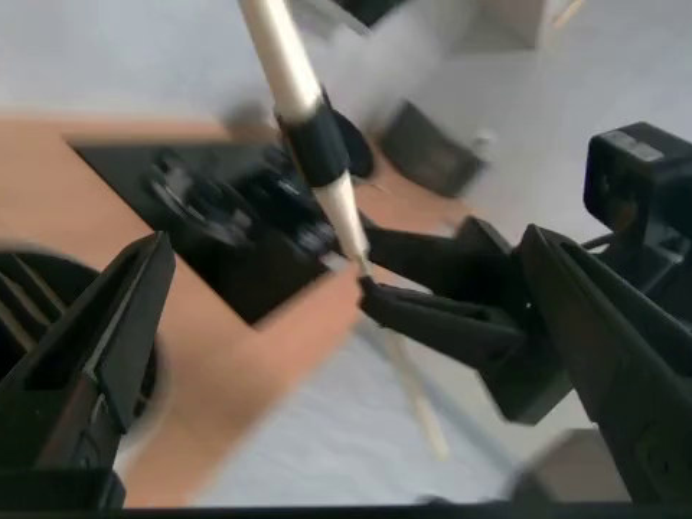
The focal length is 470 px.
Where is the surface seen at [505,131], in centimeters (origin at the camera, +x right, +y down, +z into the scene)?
(63.2, -50.8, 191.4)

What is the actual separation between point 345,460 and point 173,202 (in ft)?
3.897

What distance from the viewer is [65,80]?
755mm

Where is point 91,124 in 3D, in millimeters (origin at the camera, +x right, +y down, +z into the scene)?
(-456, -242, 810)

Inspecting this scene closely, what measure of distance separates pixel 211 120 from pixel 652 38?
5.006 ft

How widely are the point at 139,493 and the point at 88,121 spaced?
0.674m

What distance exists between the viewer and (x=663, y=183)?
0.720ft

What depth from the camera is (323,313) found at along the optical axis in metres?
0.867

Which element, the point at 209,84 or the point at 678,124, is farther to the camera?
the point at 678,124

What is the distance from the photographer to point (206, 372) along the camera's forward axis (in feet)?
1.874

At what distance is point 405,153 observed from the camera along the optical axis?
1872 millimetres

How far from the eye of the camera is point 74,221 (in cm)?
60.4

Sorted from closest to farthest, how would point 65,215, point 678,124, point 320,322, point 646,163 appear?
point 646,163 → point 65,215 → point 320,322 → point 678,124

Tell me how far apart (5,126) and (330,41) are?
0.817 meters

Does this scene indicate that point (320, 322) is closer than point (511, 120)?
Yes

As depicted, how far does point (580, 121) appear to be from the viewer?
1784mm

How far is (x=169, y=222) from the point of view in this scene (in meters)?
0.731

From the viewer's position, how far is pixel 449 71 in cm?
197.0

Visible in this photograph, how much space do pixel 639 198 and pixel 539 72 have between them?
5.999 feet

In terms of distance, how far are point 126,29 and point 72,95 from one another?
0.482 ft

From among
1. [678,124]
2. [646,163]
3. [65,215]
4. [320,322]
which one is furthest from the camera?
[678,124]

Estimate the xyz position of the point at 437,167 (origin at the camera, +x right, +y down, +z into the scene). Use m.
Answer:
(0.356, -0.359, 1.872)

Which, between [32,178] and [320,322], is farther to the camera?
[320,322]
